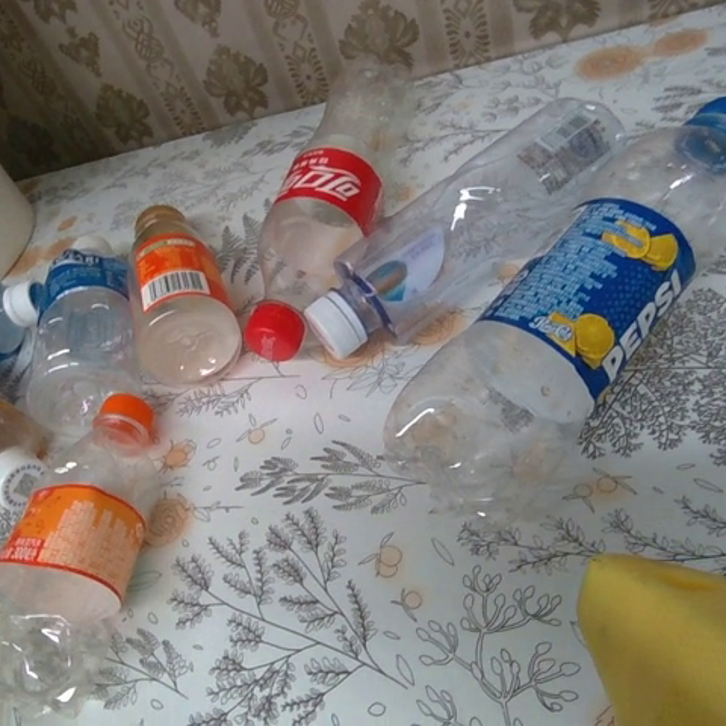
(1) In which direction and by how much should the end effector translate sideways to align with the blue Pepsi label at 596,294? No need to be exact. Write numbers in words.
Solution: Twelve centimetres right
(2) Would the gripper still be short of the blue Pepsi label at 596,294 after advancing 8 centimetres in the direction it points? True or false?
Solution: True
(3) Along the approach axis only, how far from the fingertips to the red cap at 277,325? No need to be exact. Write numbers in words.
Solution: Twenty-one centimetres
